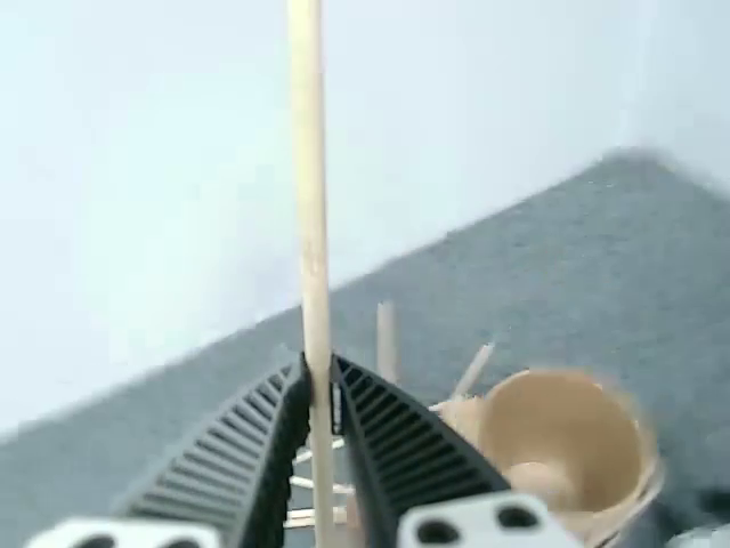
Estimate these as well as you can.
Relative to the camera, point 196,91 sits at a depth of 46.5 centimeters.
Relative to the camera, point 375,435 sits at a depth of 9.5 centimeters.
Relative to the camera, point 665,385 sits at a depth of 50.6 centimeters.
